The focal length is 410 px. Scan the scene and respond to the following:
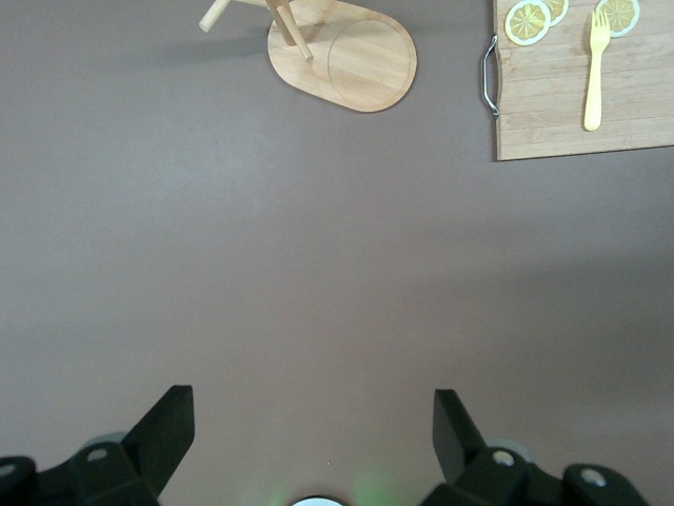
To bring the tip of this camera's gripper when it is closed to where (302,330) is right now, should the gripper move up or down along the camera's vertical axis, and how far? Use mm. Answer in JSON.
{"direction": "down", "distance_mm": 57}

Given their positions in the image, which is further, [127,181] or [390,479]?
[390,479]

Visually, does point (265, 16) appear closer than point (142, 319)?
Yes

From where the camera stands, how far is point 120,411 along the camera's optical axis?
0.702m

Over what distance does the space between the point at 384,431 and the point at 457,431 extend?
0.627 meters

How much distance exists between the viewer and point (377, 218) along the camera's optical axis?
63.6 cm

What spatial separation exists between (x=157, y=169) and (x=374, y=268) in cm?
37.2

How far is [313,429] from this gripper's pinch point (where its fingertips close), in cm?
58.4

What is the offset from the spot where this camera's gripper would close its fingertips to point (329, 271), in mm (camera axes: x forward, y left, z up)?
(487, 8, 40)

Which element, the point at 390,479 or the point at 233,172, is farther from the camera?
the point at 390,479

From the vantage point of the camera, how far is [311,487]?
0.718m

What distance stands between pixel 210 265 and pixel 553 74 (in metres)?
0.587

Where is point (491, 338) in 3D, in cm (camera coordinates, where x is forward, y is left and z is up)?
(66.3, -24.6, -13.3)

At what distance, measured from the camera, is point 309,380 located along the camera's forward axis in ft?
2.244

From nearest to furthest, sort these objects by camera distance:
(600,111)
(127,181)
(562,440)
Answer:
(600,111), (127,181), (562,440)

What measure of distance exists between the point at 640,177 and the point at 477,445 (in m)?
0.675

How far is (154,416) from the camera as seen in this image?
5.00 inches

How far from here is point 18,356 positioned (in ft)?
2.258

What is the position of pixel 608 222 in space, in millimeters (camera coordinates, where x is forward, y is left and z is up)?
(628, -415, 54)

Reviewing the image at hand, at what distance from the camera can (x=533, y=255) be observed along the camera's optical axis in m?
0.639

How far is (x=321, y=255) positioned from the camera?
648mm

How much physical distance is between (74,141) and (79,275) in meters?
0.212

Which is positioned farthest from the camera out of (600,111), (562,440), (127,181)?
(562,440)

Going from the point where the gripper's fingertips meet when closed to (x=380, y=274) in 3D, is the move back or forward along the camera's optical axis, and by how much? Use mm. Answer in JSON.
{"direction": "forward", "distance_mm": 486}

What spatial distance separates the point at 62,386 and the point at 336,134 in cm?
62.9

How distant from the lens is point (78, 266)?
66.0cm

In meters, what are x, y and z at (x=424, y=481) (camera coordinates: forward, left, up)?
(0.710, -0.148, -0.392)
